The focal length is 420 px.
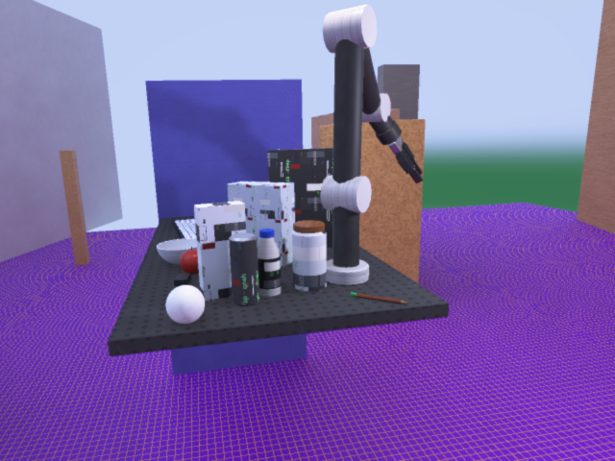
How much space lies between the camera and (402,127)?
2375mm

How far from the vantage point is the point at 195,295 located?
0.70 meters

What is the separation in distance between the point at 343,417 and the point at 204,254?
1.10 meters

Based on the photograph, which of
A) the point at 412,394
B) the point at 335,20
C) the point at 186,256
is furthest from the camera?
the point at 412,394

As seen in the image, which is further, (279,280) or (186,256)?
(186,256)

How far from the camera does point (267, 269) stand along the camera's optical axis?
0.83 m

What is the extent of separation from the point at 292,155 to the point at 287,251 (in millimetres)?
282

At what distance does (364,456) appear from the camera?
141.3cm

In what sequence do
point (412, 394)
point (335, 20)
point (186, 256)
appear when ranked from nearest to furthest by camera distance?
point (335, 20), point (186, 256), point (412, 394)

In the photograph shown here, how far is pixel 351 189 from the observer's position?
0.86 metres

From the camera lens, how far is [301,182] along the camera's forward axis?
1.18m

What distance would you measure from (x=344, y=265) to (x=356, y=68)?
15.87 inches

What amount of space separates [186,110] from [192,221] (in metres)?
0.47

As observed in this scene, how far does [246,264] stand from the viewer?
0.78 m

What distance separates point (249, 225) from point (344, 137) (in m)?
0.35

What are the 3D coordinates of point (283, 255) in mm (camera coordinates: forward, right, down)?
(1038, -59, 63)

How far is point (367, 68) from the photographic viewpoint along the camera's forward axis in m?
0.96

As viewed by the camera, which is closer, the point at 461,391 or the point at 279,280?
the point at 279,280

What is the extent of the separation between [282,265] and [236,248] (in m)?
0.28

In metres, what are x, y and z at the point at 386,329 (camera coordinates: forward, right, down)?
(2.335, 0.430, 0.545)

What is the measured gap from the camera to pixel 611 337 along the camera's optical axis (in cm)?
225.4

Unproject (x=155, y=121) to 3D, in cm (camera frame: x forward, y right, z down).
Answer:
(164.1, -61.1, -43.7)
